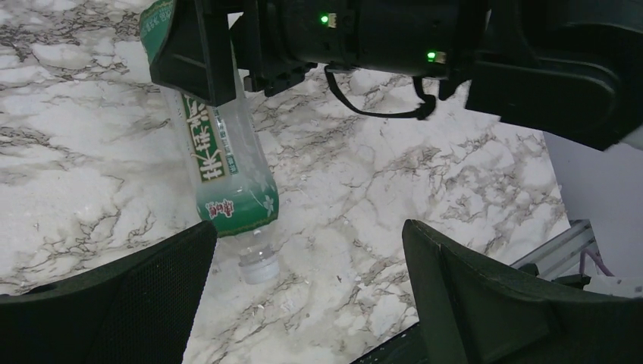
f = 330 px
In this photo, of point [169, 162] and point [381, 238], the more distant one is point [381, 238].
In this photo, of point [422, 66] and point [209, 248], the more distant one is point [422, 66].
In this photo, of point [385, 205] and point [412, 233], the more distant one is point [385, 205].
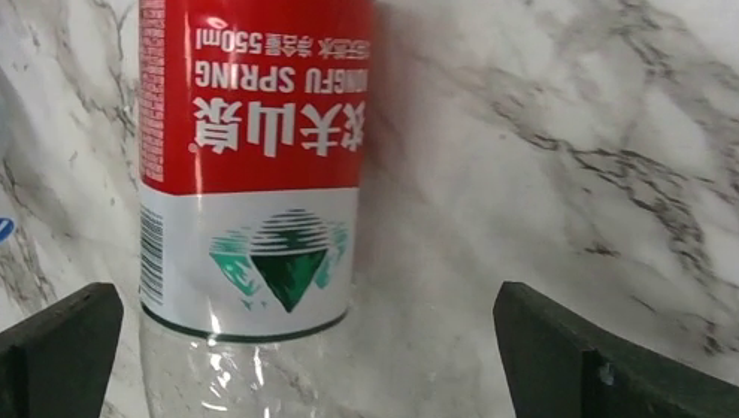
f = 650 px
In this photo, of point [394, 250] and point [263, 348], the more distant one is point [394, 250].
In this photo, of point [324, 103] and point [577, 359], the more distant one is point [324, 103].
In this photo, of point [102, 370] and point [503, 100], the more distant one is point [503, 100].
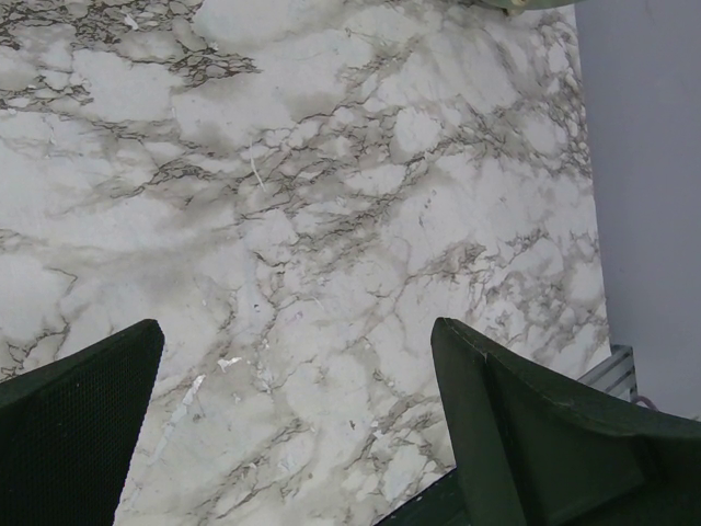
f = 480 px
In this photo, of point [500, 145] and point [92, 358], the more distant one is point [500, 145].
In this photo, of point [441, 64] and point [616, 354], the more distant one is point [616, 354].
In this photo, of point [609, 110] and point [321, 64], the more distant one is point [609, 110].
